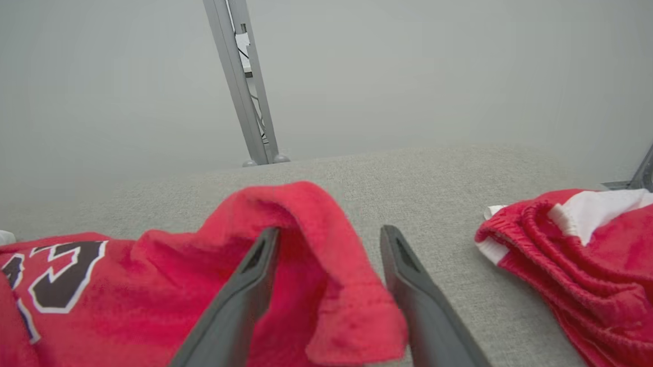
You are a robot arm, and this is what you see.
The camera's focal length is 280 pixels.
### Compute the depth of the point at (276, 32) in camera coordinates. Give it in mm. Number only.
535

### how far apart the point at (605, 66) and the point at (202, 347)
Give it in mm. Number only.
843

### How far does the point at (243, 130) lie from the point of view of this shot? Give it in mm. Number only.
624

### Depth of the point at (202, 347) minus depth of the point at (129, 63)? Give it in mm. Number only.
-477

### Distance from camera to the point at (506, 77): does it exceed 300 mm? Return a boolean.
True

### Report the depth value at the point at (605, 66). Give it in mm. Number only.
571

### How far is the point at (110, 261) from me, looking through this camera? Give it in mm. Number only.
135

